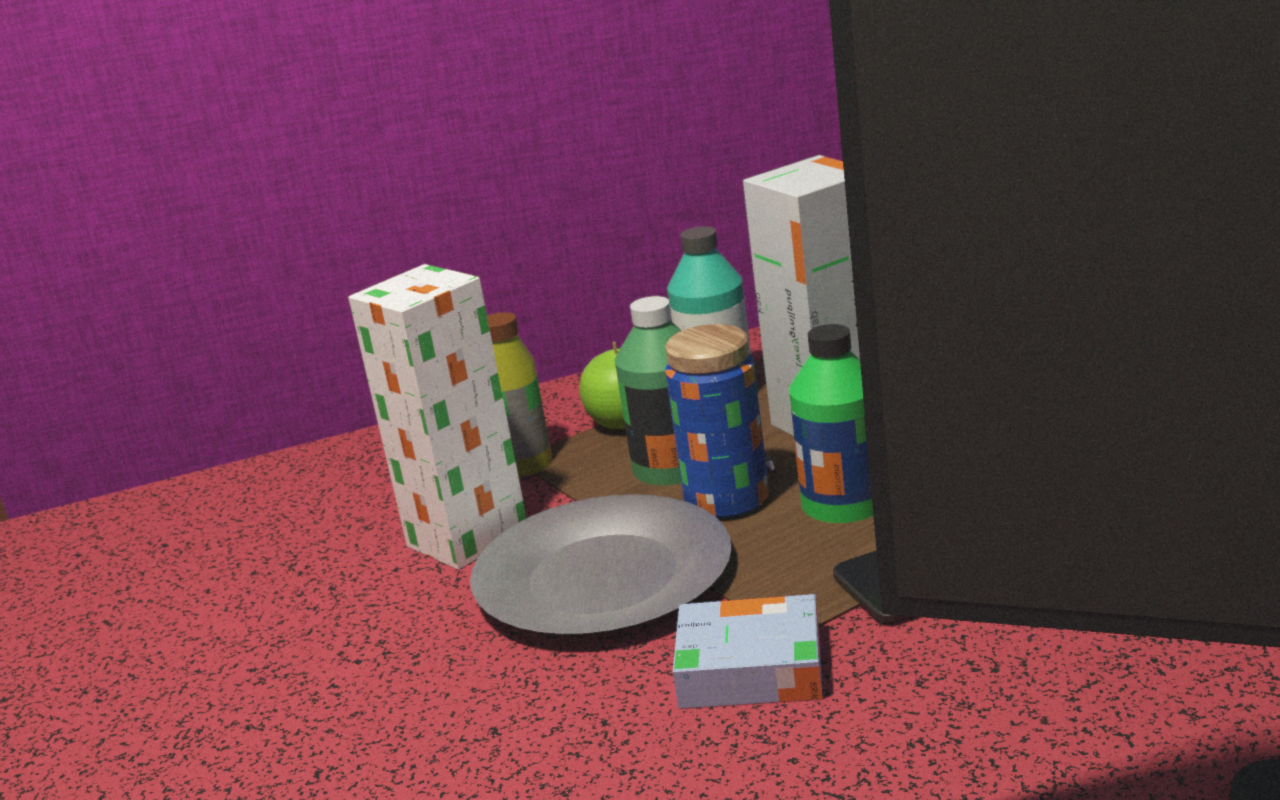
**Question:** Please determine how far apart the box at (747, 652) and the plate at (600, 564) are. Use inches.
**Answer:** 7.5

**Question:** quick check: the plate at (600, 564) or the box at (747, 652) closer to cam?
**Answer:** box

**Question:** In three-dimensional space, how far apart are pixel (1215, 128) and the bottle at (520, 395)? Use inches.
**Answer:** 27.9

